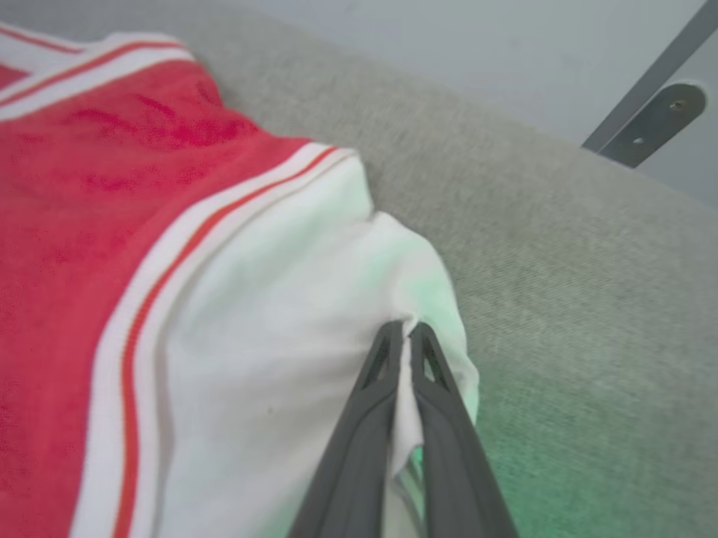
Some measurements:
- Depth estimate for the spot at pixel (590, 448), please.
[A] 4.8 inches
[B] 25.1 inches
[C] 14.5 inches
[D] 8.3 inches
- A
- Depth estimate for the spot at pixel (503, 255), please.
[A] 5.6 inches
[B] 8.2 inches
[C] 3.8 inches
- A
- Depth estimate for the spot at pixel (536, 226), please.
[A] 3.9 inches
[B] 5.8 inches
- B
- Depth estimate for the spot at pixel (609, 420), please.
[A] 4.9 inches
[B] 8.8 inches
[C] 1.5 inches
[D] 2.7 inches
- A
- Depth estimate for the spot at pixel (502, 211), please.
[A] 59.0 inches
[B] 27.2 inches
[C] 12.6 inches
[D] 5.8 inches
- D
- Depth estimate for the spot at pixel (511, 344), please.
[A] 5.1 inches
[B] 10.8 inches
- A
